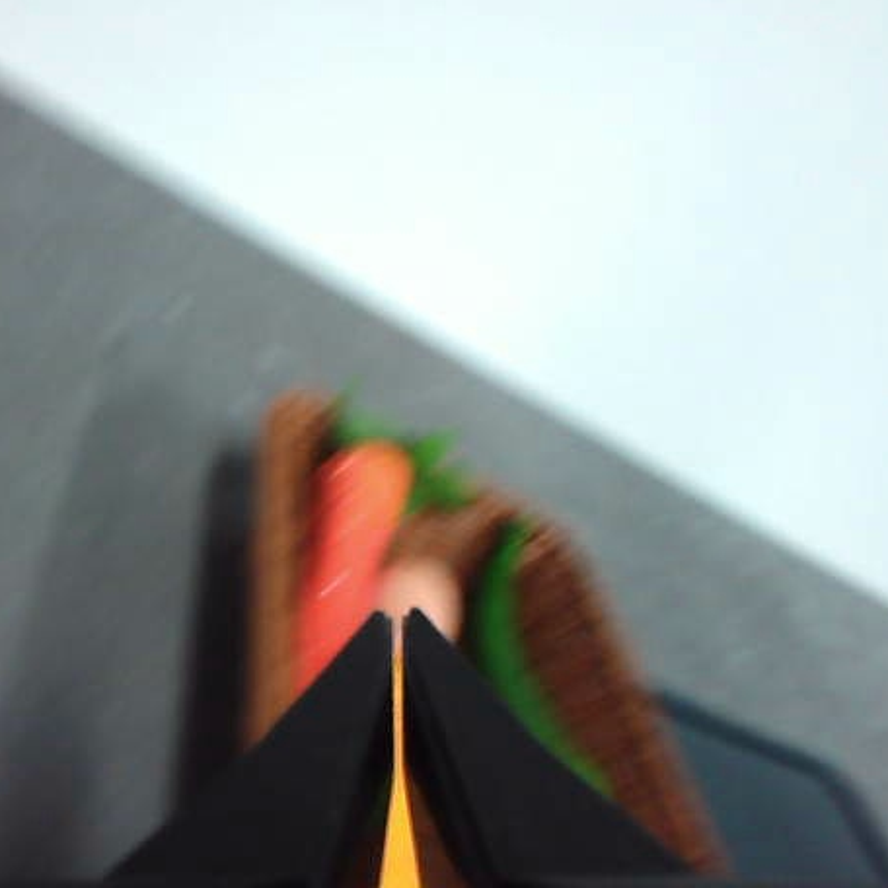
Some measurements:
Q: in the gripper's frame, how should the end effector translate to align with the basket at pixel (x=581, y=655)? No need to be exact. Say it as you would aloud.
nine centimetres to the right, eighteen centimetres down

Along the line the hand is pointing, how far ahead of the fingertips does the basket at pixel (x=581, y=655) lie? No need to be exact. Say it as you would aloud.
twenty-five centimetres

